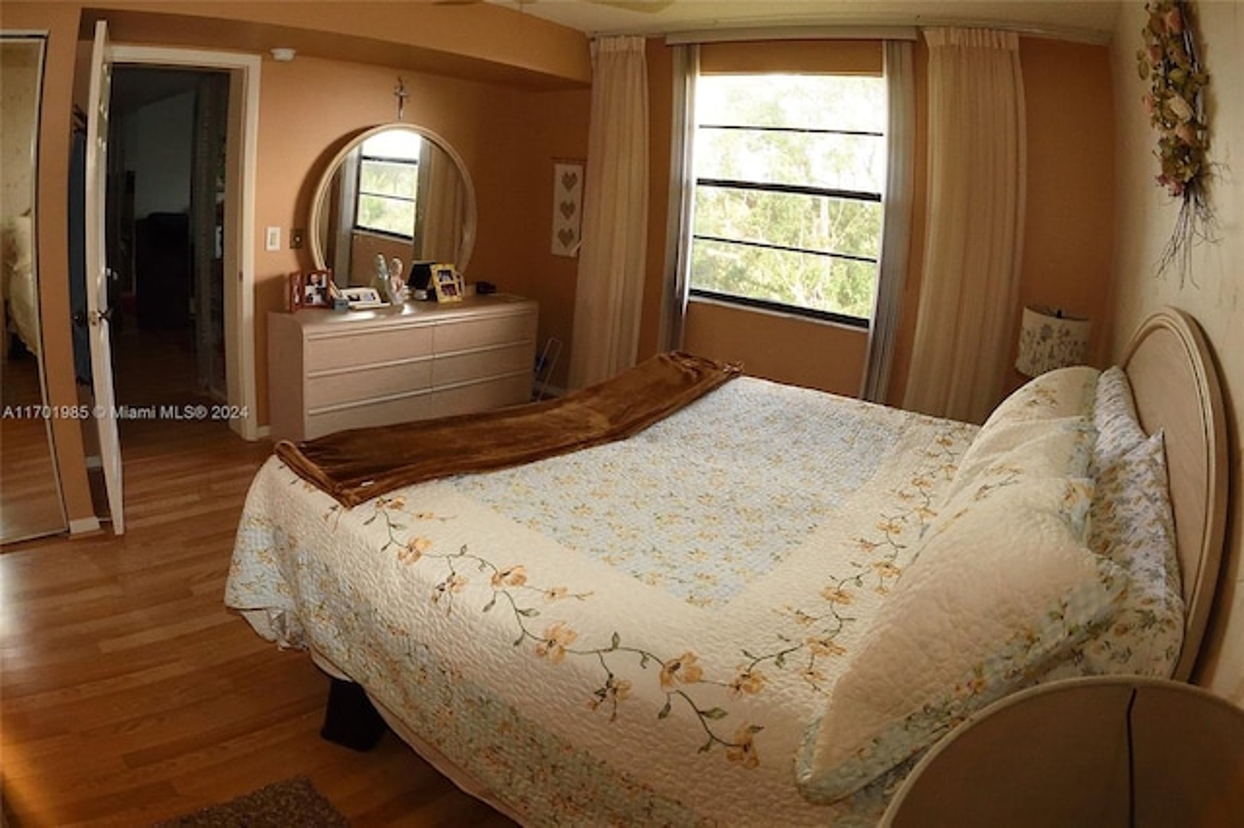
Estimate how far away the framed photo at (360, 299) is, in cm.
477.0
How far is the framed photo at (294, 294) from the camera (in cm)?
449.6
